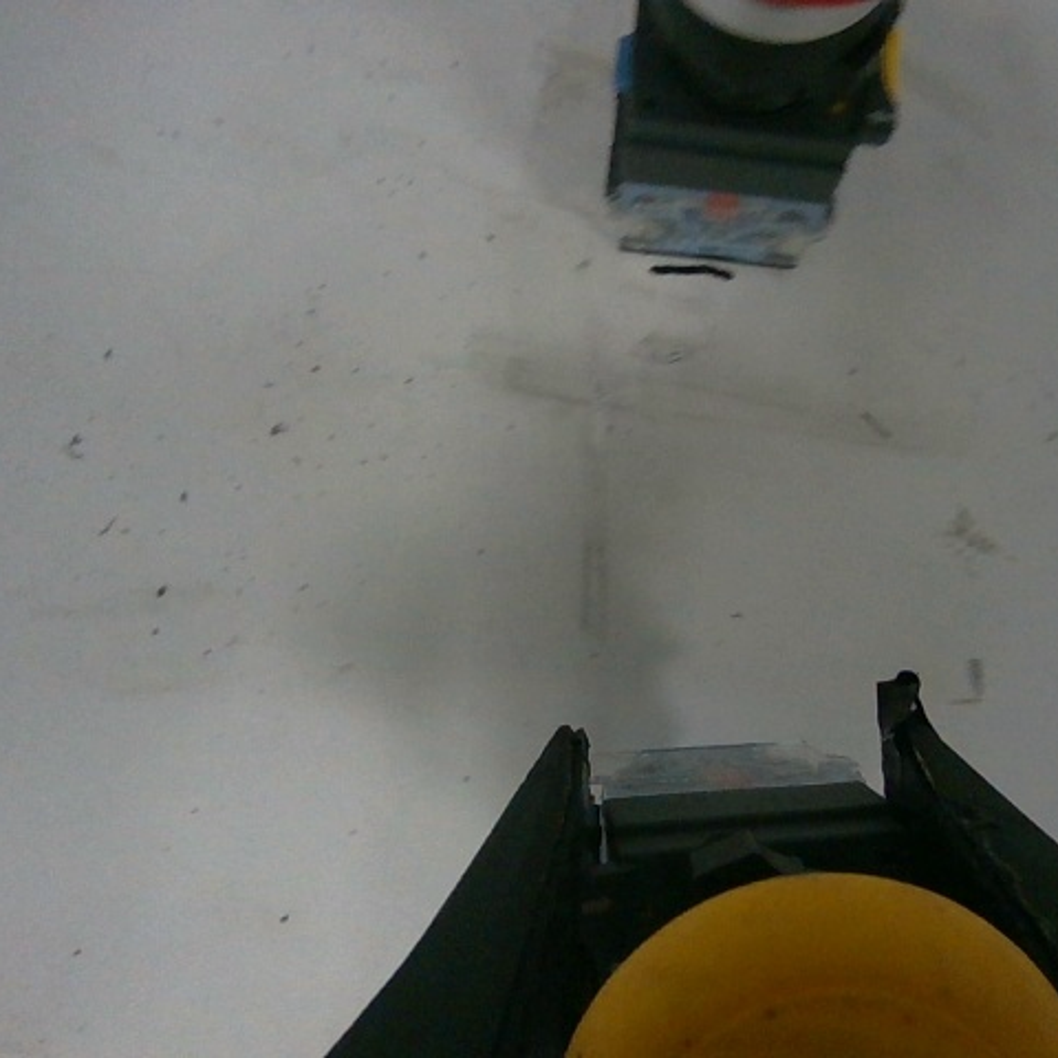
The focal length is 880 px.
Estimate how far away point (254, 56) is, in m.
0.16
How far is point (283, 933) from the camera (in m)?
0.14
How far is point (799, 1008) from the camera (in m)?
0.06
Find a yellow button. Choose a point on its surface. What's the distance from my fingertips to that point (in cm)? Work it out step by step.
Where the fingertips would meet: at (703, 737), depth ≈ 10.0 cm
Yellow button: at (821, 981), depth ≈ 6.0 cm
Ahead = object depth - fingertip depth = 6.0 - 10.0 = -4.0 cm
Right of the fingertips ≈ 0.5 cm
Down from the fingertips ≈ 0.8 cm
Straight-line distance = √(ahead² + right² + down²) = √((-4.0)² + 0.5² + 0.8²) = 4.1 cm
